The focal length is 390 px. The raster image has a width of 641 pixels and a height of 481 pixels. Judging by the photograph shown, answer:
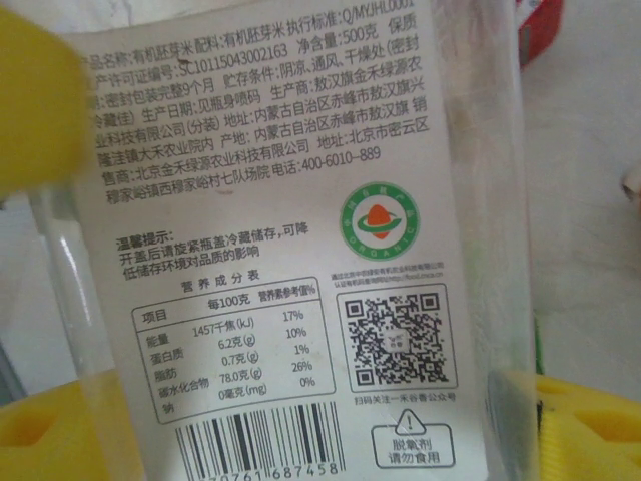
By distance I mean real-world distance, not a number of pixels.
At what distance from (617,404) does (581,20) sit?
37.1 cm

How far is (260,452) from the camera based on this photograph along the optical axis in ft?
0.207

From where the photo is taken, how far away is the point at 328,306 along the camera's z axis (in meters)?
0.061

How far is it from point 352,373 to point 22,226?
60.9 centimetres

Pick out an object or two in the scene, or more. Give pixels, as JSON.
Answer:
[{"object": "clear labelled bottle", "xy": [290, 251]}]

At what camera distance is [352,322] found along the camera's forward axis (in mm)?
61

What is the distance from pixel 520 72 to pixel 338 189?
1.102ft

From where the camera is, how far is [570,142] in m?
0.283

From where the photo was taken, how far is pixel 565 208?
10.46 inches

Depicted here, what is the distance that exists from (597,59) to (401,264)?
1.143 feet

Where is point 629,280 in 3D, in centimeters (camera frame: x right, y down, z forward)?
(18.9, 2.3, 23.5)

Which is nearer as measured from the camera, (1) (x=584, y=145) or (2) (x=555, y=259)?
(2) (x=555, y=259)

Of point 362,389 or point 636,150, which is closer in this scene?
point 362,389

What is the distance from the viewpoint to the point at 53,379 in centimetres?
38.3

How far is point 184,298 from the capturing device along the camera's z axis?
0.061m

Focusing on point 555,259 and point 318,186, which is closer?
point 318,186

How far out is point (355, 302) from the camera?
61 mm

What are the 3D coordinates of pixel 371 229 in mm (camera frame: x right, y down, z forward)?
(8, -2, 60)
